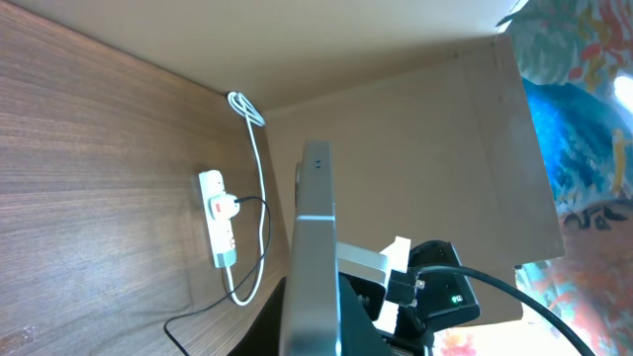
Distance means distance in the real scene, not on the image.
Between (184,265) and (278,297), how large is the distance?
0.560m

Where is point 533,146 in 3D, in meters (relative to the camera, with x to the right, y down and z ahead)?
(0.607, -0.089, 0.890)

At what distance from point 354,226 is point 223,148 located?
47.2 centimetres

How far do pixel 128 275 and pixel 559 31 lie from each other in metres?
2.947

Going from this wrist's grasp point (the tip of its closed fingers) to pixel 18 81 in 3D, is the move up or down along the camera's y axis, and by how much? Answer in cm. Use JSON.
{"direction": "up", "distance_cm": 14.8}

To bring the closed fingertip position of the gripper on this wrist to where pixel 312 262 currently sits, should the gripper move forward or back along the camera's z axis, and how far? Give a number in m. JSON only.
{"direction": "back", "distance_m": 0.021}

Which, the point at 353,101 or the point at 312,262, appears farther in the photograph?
the point at 353,101

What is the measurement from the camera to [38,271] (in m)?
0.350

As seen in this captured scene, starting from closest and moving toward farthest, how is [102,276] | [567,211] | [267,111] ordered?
[102,276]
[267,111]
[567,211]

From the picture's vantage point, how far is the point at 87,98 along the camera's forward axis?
455 millimetres

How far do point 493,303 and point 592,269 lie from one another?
1.913 metres

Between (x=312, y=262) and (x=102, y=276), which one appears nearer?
(x=312, y=262)

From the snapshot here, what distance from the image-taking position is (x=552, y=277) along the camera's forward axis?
226.6 cm

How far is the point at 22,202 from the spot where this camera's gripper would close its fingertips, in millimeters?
413

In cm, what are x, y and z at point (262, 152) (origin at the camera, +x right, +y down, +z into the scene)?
(-17.2, -8.2, 101.3)

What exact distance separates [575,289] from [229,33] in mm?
2771

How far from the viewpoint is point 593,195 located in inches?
86.61

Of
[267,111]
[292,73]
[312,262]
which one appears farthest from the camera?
[267,111]

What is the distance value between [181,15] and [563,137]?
263.7cm

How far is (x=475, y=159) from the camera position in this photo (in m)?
0.926

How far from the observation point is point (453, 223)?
942 millimetres

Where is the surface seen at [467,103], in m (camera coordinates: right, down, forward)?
(0.438, -0.220, 0.931)

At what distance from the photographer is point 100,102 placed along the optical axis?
0.473 meters

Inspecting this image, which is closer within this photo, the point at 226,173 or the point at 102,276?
the point at 102,276

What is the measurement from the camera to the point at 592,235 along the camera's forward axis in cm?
220.1

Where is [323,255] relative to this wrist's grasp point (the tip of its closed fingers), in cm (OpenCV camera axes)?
(0.3, -1.5, -1.9)

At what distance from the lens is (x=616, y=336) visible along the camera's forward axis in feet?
7.043
